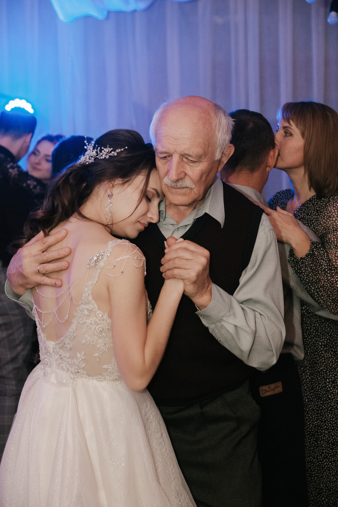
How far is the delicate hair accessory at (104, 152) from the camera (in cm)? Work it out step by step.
Edges: (85, 144), (127, 147)
Actual span: about 9.1 cm
Span in pixels = sqrt((127 - 85)^2 + (147 - 144)^2) = 42 px
Focal length: about 960 px
Depth = focal length * actual span / span in pixels = 960 * 9.1 / 42 = 208.0 cm
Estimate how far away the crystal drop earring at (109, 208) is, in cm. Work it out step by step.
Edges: (107, 193), (109, 223)
Actual span: about 6.4 cm
Span in pixels = sqrt((109 - 107)^2 + (223 - 193)^2) = 30 px
Depth = focal length * actual span / span in pixels = 960 * 6.4 / 30 = 204.8 cm
